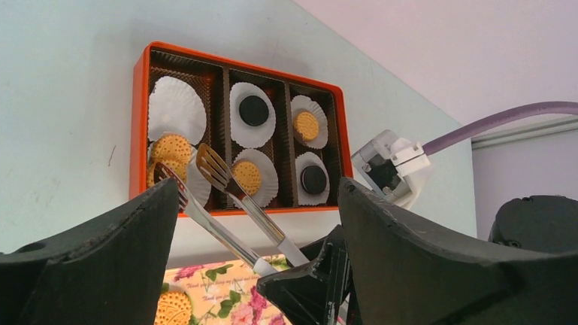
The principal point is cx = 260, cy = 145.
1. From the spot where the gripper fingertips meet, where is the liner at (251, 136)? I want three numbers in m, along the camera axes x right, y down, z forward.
(-0.012, -0.031, 0.318)
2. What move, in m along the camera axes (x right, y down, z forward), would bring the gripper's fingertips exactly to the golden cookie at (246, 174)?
(-0.018, 0.022, 0.299)
